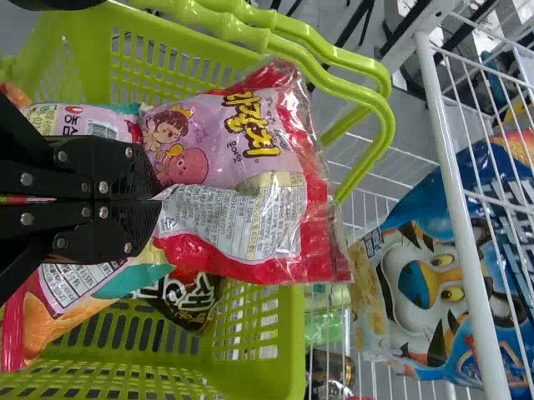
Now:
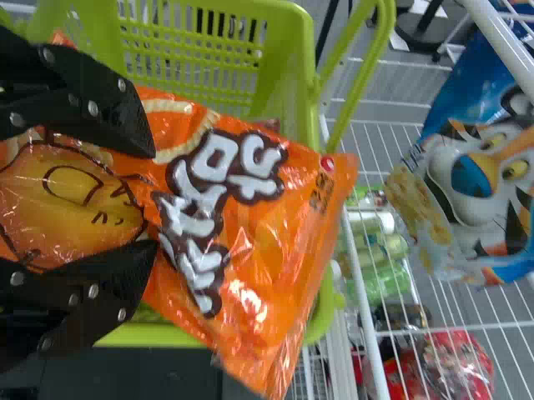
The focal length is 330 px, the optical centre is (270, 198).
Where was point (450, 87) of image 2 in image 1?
[423, 188]
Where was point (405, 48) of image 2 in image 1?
[404, 88]
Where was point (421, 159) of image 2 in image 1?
[379, 248]
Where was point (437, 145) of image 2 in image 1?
[396, 241]
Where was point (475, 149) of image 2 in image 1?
[426, 260]
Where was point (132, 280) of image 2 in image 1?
on the gripper
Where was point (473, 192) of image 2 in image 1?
[413, 299]
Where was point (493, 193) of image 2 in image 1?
[429, 307]
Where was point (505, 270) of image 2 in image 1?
[423, 372]
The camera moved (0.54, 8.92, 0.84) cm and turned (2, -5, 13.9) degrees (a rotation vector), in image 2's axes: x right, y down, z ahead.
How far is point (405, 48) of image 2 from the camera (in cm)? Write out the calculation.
Match in image 1: (404, 88)
Lens distortion: small
Without the rotation = (404, 88) rotated by (-2, 5, -13.9) degrees = (406, 64)
Parallax in y = 64 − 48 = 16 px
Pixels from centre = 64 − 198 = -134 px
Depth = (focal length × move down − pixels from centre × move ahead) / parallax = (330 × 8.92 − (-134) × 0.84) / 16 = (2943.6 − (-112.56)) / 16 = 3056.16 / 16 = 191.0 cm
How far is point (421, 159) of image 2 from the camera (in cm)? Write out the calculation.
Match in image 1: (379, 248)
Lens distortion: small
Without the rotation = (379, 248) rotated by (-2, 5, -13.9) degrees = (423, 229)
Parallax in y = 229 − 159 = 70 px
Pixels from centre = 229 − 198 = 31 px
Depth = (focal length × move down − pixels from centre × move ahead) / parallax = (330 × 8.92 − 31 × 0.84) / 70 = (2943.6 − 26.04) / 70 = 2917.56 / 70 = 41.7 cm
